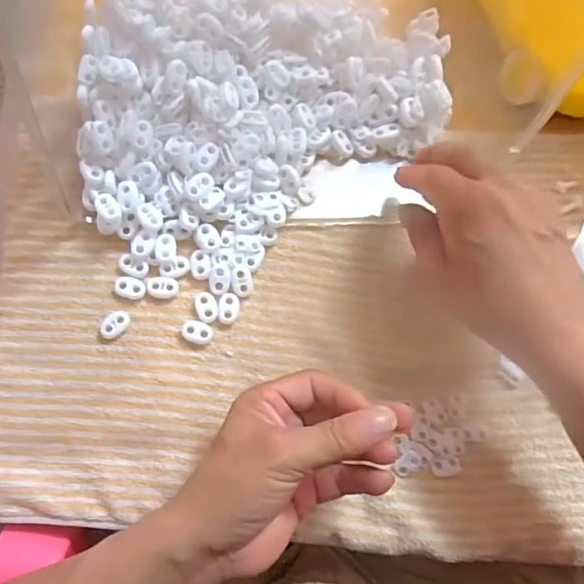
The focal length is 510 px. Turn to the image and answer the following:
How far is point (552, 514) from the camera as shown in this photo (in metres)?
0.361

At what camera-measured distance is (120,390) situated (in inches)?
13.30

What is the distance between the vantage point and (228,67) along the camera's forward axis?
37.7 centimetres

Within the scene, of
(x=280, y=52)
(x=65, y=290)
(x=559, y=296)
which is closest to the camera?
(x=559, y=296)

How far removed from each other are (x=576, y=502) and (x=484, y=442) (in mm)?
64

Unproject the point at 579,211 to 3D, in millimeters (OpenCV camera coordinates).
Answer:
(211, -58, 444)

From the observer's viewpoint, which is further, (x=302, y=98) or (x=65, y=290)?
(x=302, y=98)

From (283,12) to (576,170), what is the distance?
25.3 cm

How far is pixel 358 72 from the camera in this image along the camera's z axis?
411 mm

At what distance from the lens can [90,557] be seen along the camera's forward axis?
0.835 ft

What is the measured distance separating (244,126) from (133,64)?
87mm

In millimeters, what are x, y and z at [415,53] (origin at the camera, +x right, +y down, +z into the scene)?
(86, -175, 421)

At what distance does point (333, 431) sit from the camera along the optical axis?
26.9 cm

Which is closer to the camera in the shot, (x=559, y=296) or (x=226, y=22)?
(x=559, y=296)

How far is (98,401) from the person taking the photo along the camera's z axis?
1.090 ft

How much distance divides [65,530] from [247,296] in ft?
0.681

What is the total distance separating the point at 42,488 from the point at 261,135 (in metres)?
0.289

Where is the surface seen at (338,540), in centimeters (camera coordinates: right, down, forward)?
(2.9, 16.4, 33.7)

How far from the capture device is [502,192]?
0.313 metres

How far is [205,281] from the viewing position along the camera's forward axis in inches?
14.50

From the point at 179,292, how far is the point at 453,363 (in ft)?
0.663

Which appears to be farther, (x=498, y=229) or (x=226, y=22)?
(x=226, y=22)

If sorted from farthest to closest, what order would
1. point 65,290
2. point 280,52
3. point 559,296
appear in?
point 280,52
point 65,290
point 559,296
